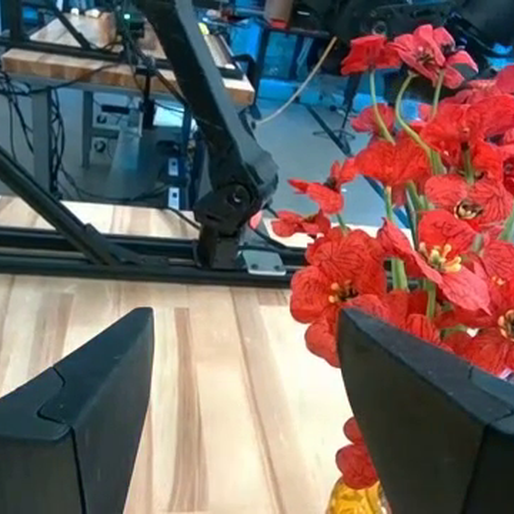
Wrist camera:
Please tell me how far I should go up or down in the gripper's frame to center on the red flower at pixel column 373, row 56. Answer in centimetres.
7 centimetres up

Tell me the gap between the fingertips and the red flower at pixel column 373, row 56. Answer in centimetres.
19 centimetres

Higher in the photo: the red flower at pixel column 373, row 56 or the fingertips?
the red flower at pixel column 373, row 56

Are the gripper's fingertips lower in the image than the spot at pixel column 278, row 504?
no

